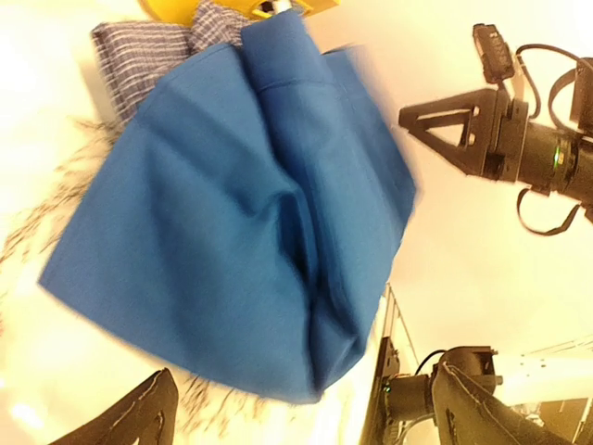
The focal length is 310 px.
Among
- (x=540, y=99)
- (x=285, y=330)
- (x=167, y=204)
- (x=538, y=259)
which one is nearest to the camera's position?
(x=167, y=204)

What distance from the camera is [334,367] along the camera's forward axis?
154mm

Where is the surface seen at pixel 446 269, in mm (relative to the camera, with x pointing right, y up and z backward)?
(244, -69, -489)

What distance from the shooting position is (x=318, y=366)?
15.2 centimetres

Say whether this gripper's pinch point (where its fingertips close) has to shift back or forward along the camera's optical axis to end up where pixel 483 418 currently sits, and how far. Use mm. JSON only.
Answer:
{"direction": "back", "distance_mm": 33}

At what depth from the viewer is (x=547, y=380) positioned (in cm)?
25.7

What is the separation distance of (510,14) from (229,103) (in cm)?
42.1

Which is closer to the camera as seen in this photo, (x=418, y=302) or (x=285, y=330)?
(x=285, y=330)

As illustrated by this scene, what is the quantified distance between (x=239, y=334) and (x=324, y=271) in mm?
52

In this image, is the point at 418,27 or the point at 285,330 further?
the point at 418,27

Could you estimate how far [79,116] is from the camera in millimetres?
128

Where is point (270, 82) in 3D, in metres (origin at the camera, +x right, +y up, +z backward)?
(-0.016, 0.075, -0.147)

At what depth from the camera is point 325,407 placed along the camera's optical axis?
9.72 inches

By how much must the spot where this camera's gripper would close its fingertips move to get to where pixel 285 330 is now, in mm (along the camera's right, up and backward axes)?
(-9, 5, -49)

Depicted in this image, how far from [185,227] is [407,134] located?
1.244 feet

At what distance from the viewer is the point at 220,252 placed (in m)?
0.127

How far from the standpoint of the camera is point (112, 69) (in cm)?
11.8

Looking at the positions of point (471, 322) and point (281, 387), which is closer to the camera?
point (281, 387)

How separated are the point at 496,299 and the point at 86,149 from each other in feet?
1.968

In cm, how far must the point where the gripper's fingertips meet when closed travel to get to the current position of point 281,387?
5.2

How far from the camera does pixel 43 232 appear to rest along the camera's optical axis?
10.2 centimetres

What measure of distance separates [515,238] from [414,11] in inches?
14.71

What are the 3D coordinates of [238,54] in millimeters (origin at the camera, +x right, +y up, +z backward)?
(-34, 92, -146)

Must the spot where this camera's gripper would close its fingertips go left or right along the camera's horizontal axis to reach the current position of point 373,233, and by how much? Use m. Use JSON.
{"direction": "right", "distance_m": 0.041}

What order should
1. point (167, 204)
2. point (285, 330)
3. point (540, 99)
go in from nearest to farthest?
point (167, 204) < point (285, 330) < point (540, 99)

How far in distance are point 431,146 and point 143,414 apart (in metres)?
0.240

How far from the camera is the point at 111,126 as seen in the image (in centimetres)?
14.6
